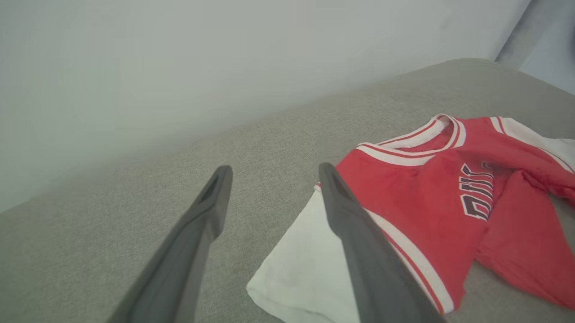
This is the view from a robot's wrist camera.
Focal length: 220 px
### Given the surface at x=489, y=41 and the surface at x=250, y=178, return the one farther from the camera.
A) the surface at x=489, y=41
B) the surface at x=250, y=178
A)

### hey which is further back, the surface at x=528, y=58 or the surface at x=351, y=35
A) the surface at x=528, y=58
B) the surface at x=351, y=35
A)

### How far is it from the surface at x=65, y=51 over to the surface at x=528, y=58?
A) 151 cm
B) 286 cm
A)

